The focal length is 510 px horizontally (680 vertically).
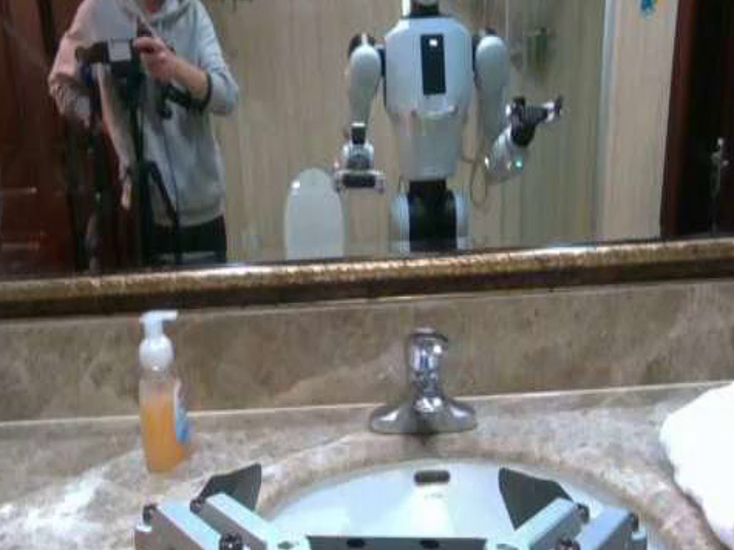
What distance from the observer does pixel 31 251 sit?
72.74 inches

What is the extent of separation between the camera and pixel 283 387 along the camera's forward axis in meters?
0.50

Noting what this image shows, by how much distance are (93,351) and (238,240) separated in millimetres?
2235

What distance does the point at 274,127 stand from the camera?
2732mm

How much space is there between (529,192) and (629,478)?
2.41 meters

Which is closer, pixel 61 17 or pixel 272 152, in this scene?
pixel 61 17

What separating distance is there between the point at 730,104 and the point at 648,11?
458 millimetres

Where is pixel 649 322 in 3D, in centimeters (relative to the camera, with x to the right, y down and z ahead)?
(26.1, 3.3, 47.2)

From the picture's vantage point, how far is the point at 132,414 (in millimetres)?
483

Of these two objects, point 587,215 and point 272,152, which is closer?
point 587,215

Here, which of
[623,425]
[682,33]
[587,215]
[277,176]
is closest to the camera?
[623,425]

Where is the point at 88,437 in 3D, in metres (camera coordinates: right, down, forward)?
(-0.258, 0.113, 0.456)

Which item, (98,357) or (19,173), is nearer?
(98,357)

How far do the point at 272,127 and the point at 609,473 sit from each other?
99.88 inches

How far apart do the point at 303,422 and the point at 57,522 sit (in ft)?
0.68

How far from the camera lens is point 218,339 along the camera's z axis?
18.78 inches

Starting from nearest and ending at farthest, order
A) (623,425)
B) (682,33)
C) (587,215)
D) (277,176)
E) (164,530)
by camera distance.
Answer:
1. (164,530)
2. (623,425)
3. (682,33)
4. (587,215)
5. (277,176)

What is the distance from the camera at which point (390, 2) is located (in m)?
2.61

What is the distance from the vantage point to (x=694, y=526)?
34.7 centimetres

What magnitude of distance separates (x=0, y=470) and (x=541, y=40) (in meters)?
2.60

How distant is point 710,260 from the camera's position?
459mm

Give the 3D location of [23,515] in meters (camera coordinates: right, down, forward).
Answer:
(-0.267, 0.140, 0.379)

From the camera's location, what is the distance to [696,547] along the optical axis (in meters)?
0.34
